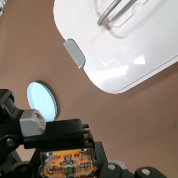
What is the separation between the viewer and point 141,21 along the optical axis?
0.957 ft

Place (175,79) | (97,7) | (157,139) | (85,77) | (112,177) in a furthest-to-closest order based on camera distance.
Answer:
(85,77), (157,139), (175,79), (97,7), (112,177)

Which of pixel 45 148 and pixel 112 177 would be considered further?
pixel 45 148

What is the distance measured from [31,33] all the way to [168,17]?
1.906 ft

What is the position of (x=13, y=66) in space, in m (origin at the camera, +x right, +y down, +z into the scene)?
(-0.362, -0.110, 0.905)

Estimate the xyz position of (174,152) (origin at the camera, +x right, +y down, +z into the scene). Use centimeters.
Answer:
(22.1, 16.4, 51.1)

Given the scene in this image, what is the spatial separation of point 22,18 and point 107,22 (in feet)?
1.733

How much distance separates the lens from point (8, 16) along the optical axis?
793 mm

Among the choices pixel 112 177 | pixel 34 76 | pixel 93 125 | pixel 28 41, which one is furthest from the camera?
pixel 34 76

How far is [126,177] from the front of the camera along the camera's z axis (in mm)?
116

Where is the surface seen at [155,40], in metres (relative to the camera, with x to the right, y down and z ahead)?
(0.099, -0.073, 0.288)

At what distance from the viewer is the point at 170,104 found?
472 mm

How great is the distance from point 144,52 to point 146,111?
257 millimetres

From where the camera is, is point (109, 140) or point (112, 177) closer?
point (112, 177)

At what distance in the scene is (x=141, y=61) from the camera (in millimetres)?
314

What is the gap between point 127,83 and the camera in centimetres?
34.5

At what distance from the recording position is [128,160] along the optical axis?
0.628m

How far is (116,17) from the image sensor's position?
0.315 meters

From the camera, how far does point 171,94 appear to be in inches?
18.21

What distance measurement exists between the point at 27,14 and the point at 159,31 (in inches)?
22.66

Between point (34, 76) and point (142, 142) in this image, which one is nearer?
point (142, 142)

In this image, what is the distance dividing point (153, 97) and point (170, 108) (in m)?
0.047

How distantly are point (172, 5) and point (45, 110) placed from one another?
67.7 cm
